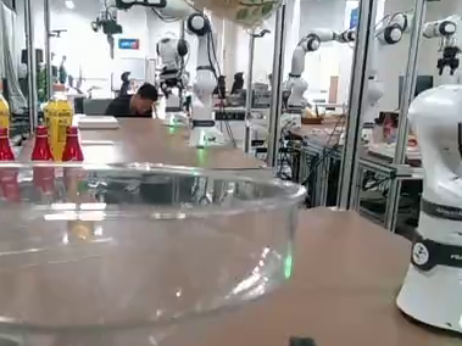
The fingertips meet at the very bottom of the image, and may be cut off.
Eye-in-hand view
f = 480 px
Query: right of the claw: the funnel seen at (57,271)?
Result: No
